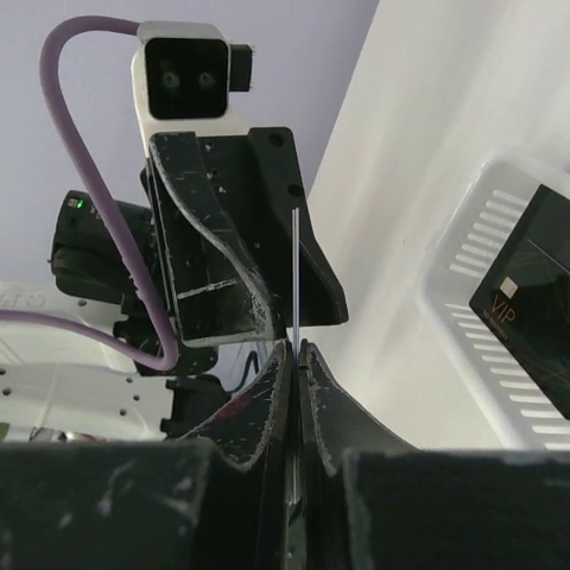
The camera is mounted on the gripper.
Operator: If the black credit card at (569,341) swapped spots with whatever lies at the centre of the frame, would the centre item head left or right?
Robot: right
Operator: Sliding the camera sideways to centre the black credit card at (569,341), which way should it move, right or left?
Robot: right
